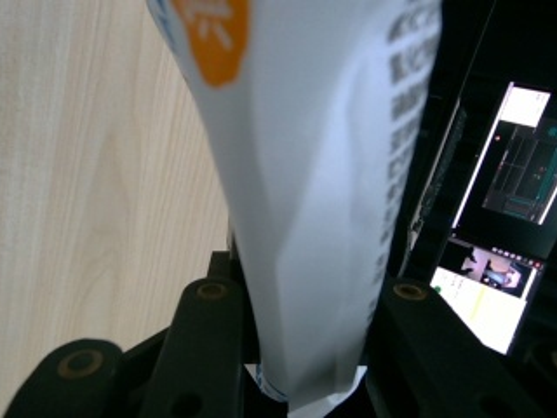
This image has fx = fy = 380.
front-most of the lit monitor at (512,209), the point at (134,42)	The point at (134,42).
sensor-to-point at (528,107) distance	111.4 centimetres.
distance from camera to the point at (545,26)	113.7 centimetres.
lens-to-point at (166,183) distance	26.3 centimetres.
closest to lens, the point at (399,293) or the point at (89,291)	The point at (399,293).
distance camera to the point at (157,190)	25.8 centimetres.
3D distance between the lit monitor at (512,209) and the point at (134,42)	116.6 centimetres.
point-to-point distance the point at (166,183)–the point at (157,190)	0.9 centimetres.
